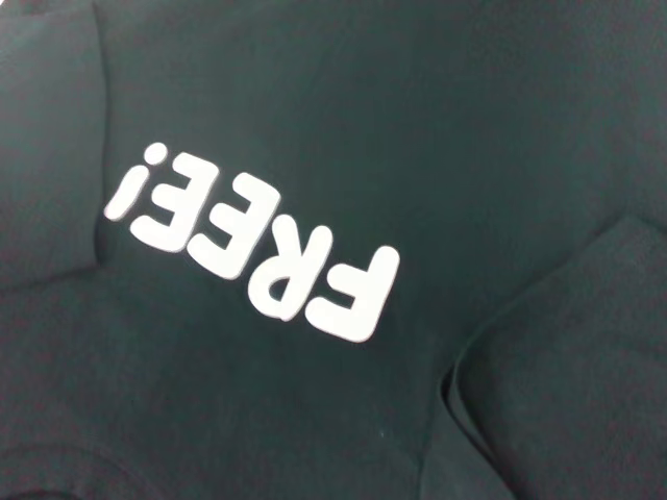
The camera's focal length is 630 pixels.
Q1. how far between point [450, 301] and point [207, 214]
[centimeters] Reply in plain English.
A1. About 13.9 cm, straight-line.

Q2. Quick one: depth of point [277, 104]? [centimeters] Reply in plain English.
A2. Somewhere near 34.5 cm.

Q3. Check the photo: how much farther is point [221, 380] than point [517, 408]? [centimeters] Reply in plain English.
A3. Roughly 4.6 cm.

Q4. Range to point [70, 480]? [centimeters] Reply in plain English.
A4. Estimated at 31.4 cm.

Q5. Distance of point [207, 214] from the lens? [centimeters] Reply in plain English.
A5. Looks like 33.8 cm.

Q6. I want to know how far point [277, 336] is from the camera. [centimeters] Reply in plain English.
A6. Close to 30.3 cm.

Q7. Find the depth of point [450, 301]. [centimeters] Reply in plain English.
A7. About 28.2 cm.

